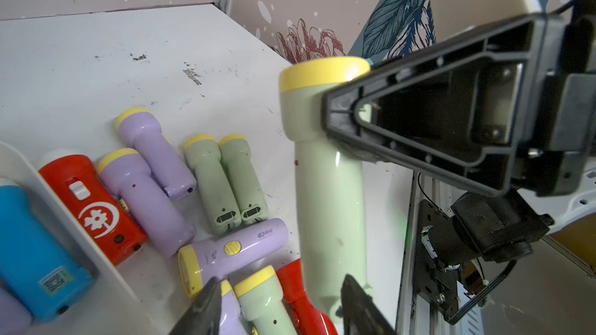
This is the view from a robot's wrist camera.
Q: how far in front of the tool tip is the red flashlight at 68,173, along the approach
A) 182 millimeters
B) 120 millimeters
C) 277 millimeters
A: B
Q: Operator question: is the red flashlight at 68,173 to the gripper's left in this view?
A) No
B) Yes
A: B
